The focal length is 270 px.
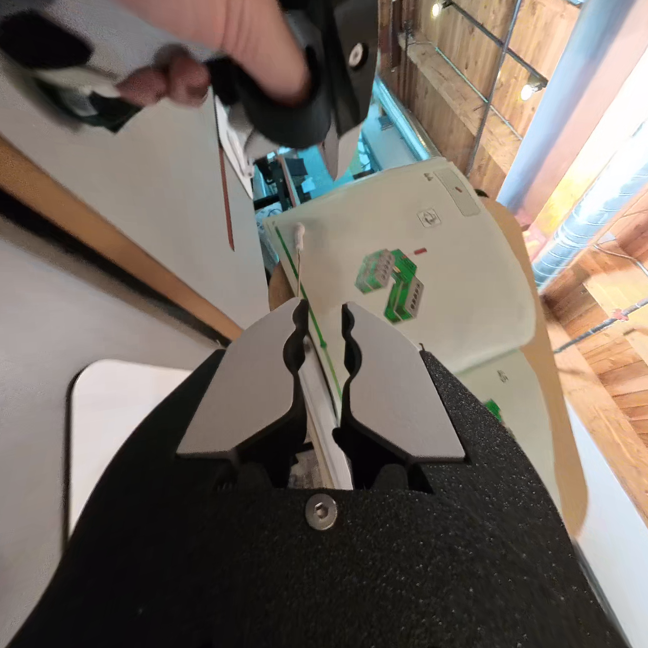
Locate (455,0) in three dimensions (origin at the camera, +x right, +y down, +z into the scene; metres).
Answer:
(1.707, -4.200, 3.530)

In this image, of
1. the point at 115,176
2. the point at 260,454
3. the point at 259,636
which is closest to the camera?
the point at 259,636

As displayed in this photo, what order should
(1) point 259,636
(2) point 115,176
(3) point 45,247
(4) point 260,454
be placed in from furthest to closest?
(2) point 115,176 → (3) point 45,247 → (4) point 260,454 → (1) point 259,636

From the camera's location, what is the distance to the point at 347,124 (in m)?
0.128

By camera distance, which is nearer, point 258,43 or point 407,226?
point 258,43

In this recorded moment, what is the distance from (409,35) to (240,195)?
245.65 inches

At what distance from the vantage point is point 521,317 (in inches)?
8.57

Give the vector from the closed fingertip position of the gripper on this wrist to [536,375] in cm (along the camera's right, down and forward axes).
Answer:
(18.9, 5.6, 9.9)

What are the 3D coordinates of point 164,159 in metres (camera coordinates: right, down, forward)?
(-0.190, -0.196, 0.324)

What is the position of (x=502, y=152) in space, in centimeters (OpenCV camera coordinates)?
(209.2, -201.7, 318.8)

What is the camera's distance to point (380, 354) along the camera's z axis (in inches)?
3.63

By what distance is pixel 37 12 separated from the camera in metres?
0.076

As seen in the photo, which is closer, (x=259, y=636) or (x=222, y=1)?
(x=259, y=636)

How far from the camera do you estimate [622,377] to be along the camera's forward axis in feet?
9.293

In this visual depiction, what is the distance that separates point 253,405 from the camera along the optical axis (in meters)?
0.074

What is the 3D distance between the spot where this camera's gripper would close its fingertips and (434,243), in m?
0.122

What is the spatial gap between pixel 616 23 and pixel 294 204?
2.012 metres

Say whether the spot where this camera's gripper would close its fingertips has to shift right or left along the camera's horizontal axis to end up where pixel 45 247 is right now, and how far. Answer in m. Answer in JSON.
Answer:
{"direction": "left", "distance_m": 0.209}

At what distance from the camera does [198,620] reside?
0.038m

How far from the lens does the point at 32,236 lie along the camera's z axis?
0.645 feet

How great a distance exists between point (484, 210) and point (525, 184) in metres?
2.616

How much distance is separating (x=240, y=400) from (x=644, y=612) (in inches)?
178.72

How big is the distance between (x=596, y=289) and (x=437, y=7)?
13.253ft

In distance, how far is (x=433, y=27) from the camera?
13.625 ft

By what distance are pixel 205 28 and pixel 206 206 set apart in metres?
0.374

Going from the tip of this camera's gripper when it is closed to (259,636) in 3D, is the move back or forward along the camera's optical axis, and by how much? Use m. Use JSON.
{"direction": "back", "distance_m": 0.106}
